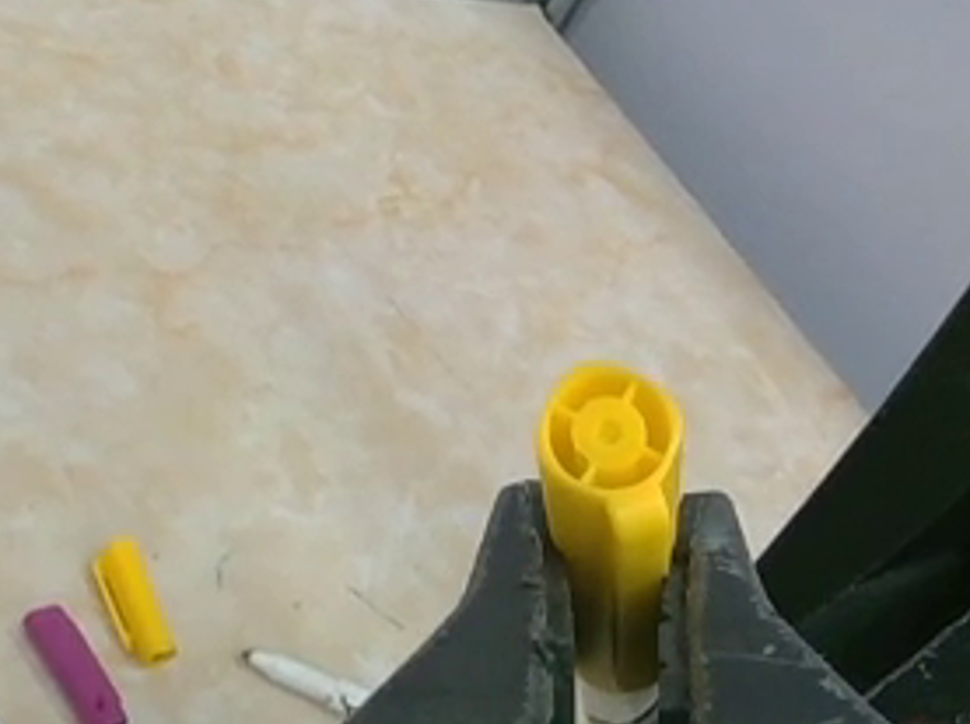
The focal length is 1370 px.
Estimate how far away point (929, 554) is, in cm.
19.2
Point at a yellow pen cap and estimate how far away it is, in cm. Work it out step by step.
Location: (124, 575)
Edges: (110, 542), (153, 661)
Apparent span = √((153 − 110)² + (661 − 542)²) = 127 px
Actual span ≈ 4.0 cm
Depth = focal length × actual span ÷ apparent span = 1370 × 4.0 ÷ 127 = 43.1 cm
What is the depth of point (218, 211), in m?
0.578
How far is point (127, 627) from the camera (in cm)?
41.2
